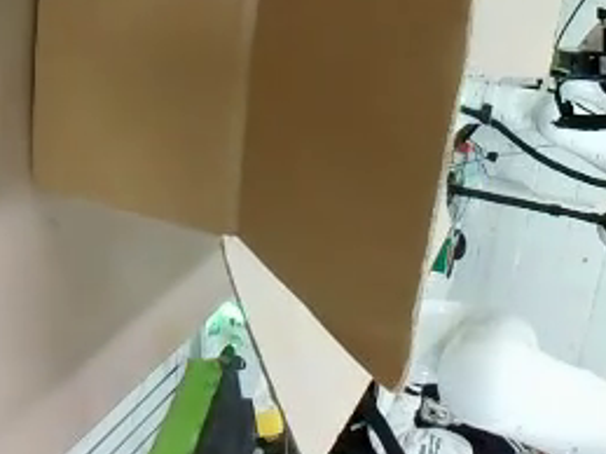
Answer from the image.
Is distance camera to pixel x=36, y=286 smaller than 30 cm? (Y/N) N
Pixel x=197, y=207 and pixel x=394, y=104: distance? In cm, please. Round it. It's about 12 cm.
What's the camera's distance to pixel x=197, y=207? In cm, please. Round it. About 36 cm.
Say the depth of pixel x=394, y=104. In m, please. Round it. Roughly 0.26 m from the viewpoint.
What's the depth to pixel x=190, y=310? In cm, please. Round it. I'd estimate 60 cm.
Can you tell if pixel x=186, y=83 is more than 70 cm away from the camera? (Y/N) N
